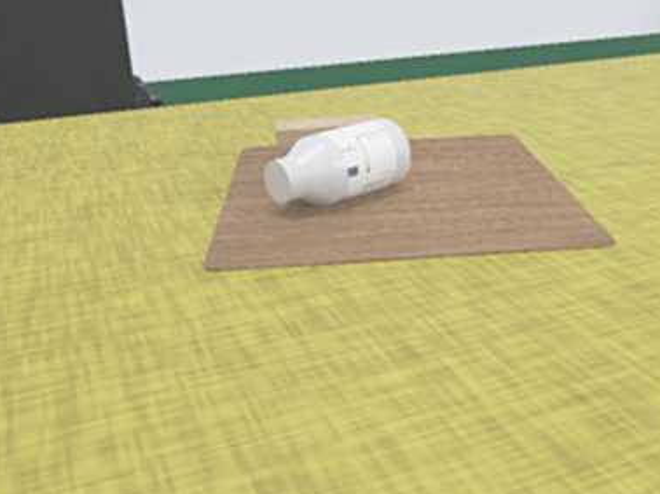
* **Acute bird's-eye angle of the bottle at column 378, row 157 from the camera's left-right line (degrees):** 40
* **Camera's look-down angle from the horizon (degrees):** 21
